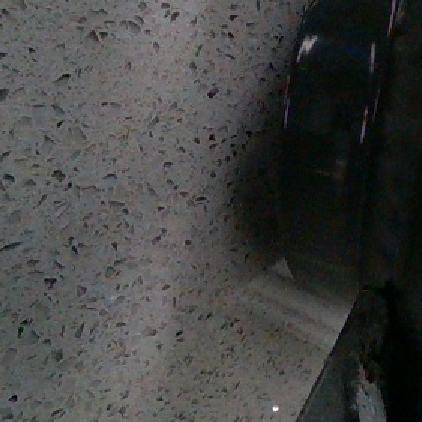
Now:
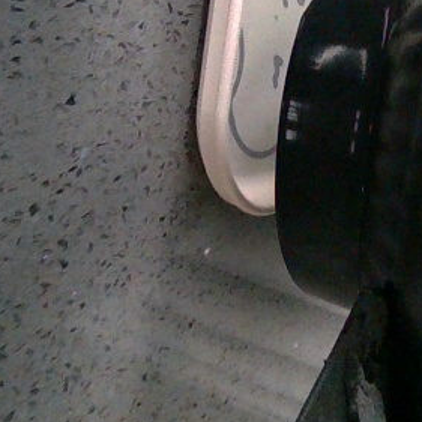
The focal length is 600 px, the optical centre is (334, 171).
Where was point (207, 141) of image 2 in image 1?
out of view
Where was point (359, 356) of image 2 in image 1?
on the gripper
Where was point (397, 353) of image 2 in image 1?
on the gripper
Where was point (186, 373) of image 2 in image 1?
out of view
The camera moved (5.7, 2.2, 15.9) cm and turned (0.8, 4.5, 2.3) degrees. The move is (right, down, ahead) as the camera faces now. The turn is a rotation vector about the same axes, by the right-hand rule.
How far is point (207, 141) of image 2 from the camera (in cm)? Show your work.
Same point in image 1: out of view, so can't triangulate
Depth ≈ 15.6 cm
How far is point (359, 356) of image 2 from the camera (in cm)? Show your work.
Same point in image 1: it moves with the camera, so can't triangulate
Depth ≈ 7.8 cm
